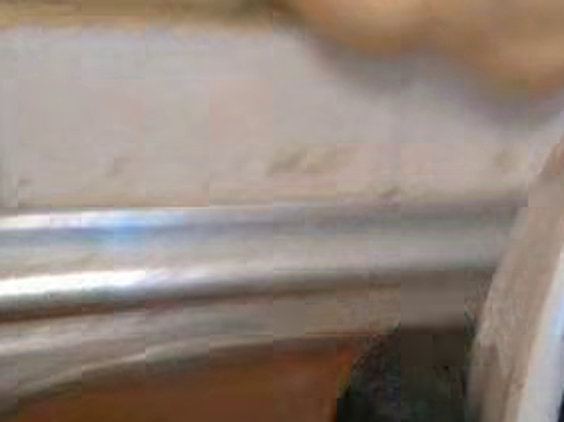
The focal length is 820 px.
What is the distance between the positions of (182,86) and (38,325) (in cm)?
12.3

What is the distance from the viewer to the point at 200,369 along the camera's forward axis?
1.071 feet

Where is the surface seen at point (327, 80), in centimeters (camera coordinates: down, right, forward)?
(-6.2, 2.3, 39.8)

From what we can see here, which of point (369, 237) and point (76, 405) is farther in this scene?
point (369, 237)

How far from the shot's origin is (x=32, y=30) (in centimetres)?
36.5

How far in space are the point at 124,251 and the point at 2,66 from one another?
0.090 metres

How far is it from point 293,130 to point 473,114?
95 mm

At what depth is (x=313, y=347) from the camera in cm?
33.8

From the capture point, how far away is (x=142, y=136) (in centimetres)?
38.5

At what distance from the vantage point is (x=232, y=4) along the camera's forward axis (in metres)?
0.385

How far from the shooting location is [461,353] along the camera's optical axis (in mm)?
74

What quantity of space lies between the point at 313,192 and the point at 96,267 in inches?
4.42

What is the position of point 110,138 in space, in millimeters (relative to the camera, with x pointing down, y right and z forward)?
(-31, -75, 382)

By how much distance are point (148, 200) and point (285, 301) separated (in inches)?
3.22

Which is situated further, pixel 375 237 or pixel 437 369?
pixel 375 237

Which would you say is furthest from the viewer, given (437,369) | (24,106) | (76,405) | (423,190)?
(423,190)

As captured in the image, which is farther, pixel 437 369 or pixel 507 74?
pixel 507 74

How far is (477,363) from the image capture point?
7.0cm

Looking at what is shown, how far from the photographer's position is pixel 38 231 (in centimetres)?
37.3

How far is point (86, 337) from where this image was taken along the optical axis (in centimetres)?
33.3

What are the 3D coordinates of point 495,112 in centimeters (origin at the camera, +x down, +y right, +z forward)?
(-5.2, 11.2, 42.1)

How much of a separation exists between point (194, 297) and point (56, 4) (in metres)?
0.136

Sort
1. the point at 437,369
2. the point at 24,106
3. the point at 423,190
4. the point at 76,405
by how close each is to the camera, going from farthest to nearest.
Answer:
the point at 423,190
the point at 24,106
the point at 76,405
the point at 437,369
